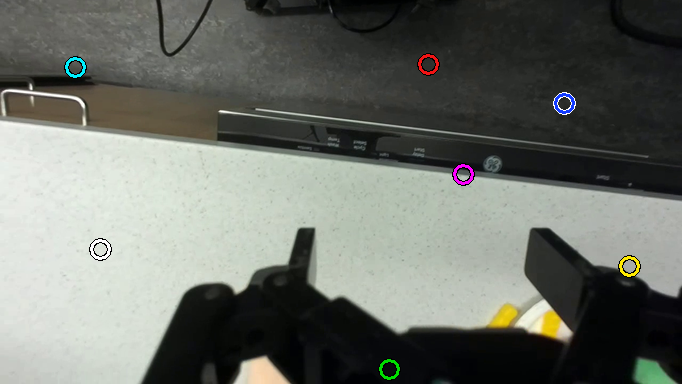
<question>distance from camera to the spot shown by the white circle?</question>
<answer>421 millimetres</answer>
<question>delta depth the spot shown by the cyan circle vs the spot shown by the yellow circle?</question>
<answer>832 millimetres</answer>
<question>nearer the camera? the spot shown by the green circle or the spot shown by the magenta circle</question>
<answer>the spot shown by the green circle</answer>
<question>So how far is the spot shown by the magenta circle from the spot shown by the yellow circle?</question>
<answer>205 millimetres</answer>
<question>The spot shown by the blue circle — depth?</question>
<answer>1205 millimetres</answer>
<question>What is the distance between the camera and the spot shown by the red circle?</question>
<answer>1192 millimetres</answer>
